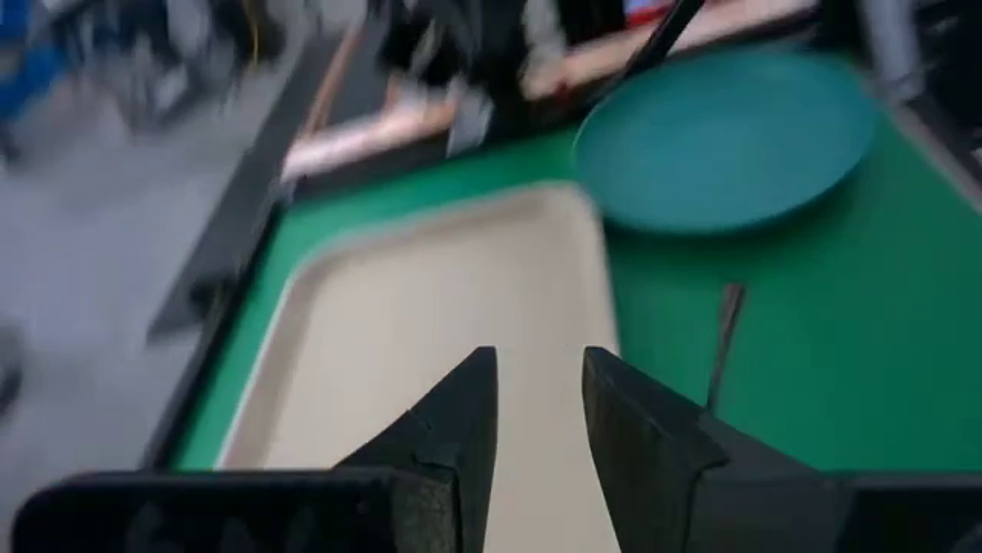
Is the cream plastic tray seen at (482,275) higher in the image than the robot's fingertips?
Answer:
Yes.
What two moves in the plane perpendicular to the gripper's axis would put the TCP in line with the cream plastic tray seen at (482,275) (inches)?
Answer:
Move the gripper 1.0 inches left and 4.5 inches down.
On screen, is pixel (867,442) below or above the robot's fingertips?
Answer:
In the image, pixel (867,442) is below the robot's fingertips.
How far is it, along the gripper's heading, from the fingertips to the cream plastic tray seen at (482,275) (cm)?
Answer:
Still 38.4 centimetres.
